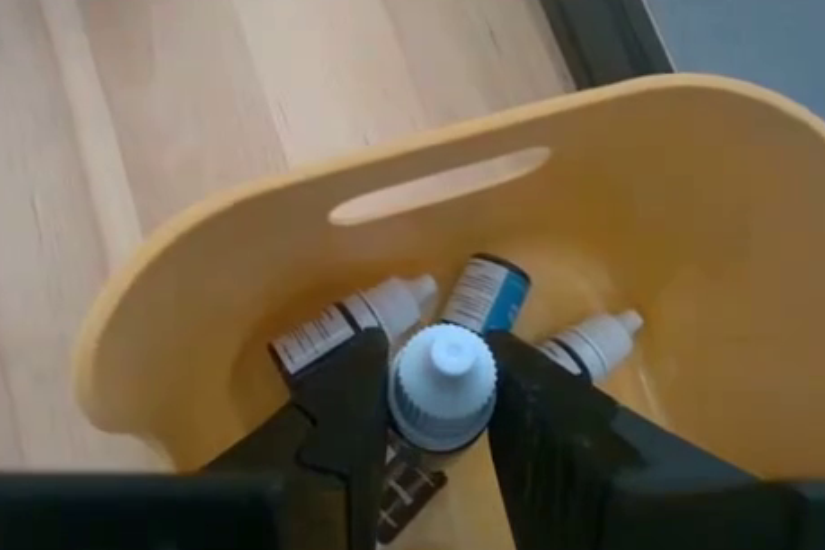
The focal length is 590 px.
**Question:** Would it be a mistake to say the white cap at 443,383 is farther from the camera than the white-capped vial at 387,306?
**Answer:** yes

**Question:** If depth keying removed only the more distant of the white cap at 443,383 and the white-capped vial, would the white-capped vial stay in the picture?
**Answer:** no

